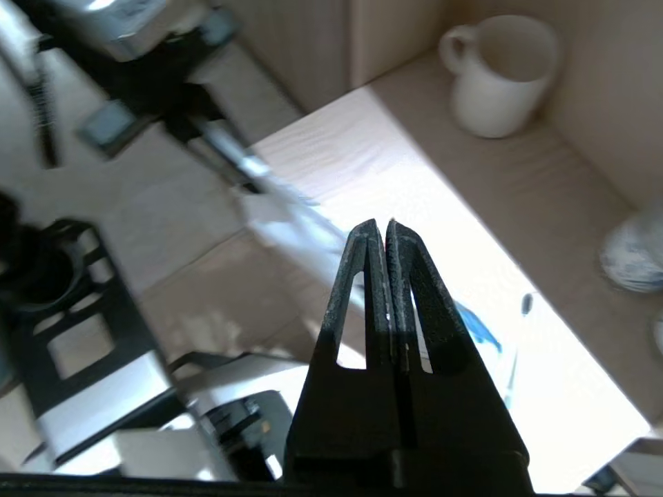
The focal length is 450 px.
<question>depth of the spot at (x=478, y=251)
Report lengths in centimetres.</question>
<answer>around 46.3 centimetres</answer>
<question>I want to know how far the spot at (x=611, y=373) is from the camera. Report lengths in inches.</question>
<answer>around 16.1 inches</answer>
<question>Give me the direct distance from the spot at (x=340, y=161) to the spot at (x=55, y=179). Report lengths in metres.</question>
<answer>around 1.365 metres</answer>
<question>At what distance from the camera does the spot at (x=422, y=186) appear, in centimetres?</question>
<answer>around 49.8 centimetres</answer>
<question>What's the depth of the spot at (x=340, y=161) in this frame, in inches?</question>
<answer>around 20.3 inches</answer>
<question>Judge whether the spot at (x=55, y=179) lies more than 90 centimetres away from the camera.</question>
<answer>yes</answer>
